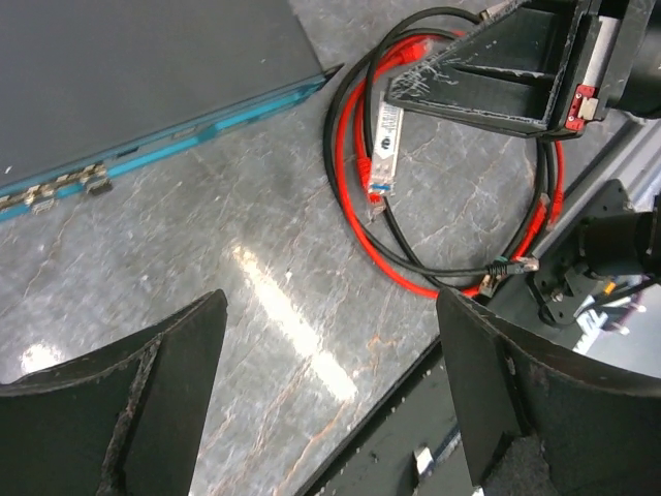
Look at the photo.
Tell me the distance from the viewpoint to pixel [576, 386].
0.065m
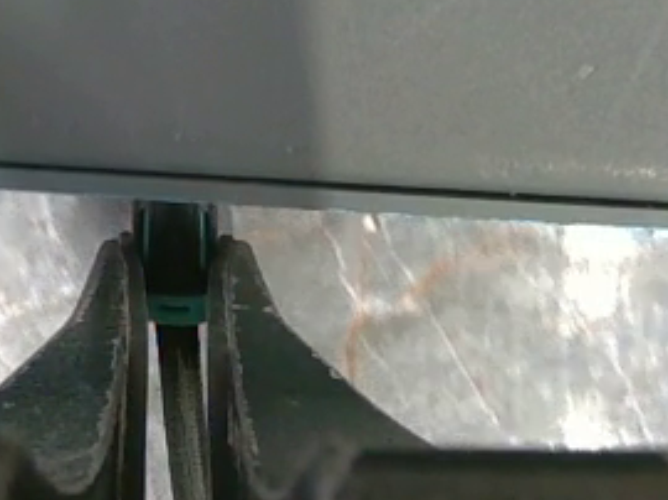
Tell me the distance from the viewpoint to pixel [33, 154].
0.118m
